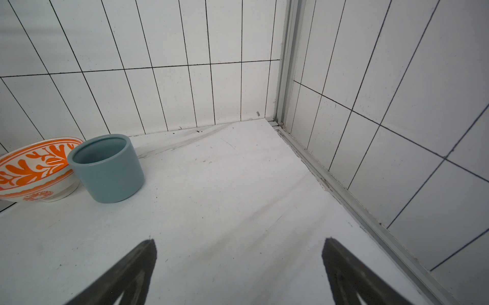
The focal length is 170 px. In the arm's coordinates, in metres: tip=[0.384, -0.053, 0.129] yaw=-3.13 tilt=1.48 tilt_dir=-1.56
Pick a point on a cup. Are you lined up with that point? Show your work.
Cup: pixel (100, 174)
Going straight down, the gripper lands: below the image
Error right in the image ~ -0.178 m
Error up in the image ~ 0.119 m
Image right, in the arm's axes = (cos(yaw), sin(yaw)) = (cos(-3.13), sin(-3.13)) = (-1.000, -0.012)
Image up, in the arm's axes = (-sin(yaw), cos(yaw)) = (0.012, -1.000)
Move = error right * image right + error up * image up = -0.178 * (-1.000, -0.012) + 0.119 * (0.012, -1.000) = (0.179, -0.117) m
Goal = tip + move = (0.384, -0.053) + (0.179, -0.117) = (0.563, -0.170) m
Distance to move = sqrt(0.179**2 + (-0.117)**2) = 0.214 m
Lined up (within 0.02 m)? 0.214 >= 0.02, so no
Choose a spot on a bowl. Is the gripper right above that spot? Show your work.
Bowl: pixel (50, 184)
Going straight down, the gripper lands: below the image
Error right in the image ~ -0.249 m
Error up in the image ~ 0.115 m
Image right, in the arm's axes = (cos(yaw), sin(yaw)) = (cos(-3.13), sin(-3.13)) = (-1.000, -0.012)
Image up, in the arm's axes = (-sin(yaw), cos(yaw)) = (0.012, -1.000)
Move = error right * image right + error up * image up = -0.249 * (-1.000, -0.012) + 0.115 * (0.012, -1.000) = (0.250, -0.112) m
Goal = tip + move = (0.384, -0.053) + (0.250, -0.112) = (0.634, -0.165) m
Distance to move = sqrt(0.250**2 + (-0.112)**2) = 0.274 m
Lined up (within 0.02 m)? 0.274 >= 0.02, so no
